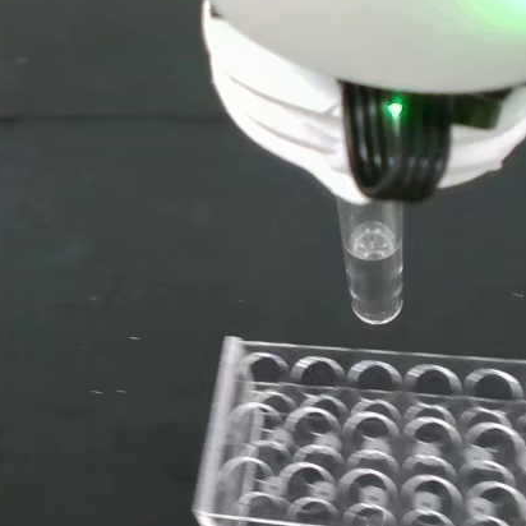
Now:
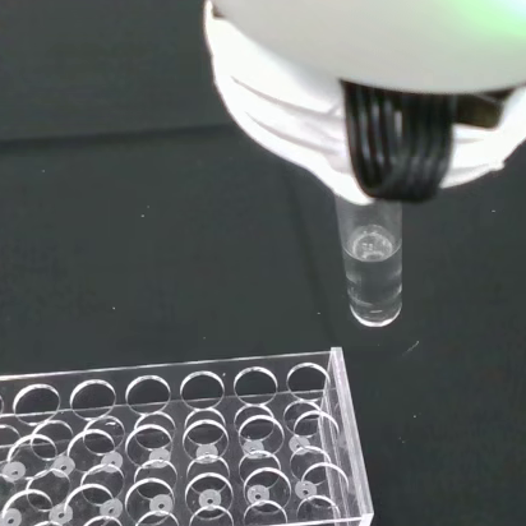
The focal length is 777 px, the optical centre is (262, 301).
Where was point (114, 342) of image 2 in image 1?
[510, 336]
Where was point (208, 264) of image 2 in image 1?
out of view
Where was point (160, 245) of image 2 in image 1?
out of view
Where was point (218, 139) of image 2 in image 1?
out of view
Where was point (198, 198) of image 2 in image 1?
out of view
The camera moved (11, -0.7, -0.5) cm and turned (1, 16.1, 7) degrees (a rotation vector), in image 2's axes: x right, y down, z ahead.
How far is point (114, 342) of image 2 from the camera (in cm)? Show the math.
In image 1: (510, 336)
Lens distortion: small
Without the rotation = (510, 336) rotated by (-1, -16.1, -7) degrees = (287, 332)
Shift in x = 287 - 114 = 173 px
Pixels from centre = 287 - 262 = 25 px
Depth = (focal length × move right - pixels from centre × move ahead) / shift = (777 × 11 - 25 × (-0.5)) / 173 = (8547 - (-12.5)) / 173 = 8559.5 / 173 = 49.5 cm
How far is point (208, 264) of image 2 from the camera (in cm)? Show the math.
In image 1: out of view, so can't triangulate
Depth ≈ 54.4 cm
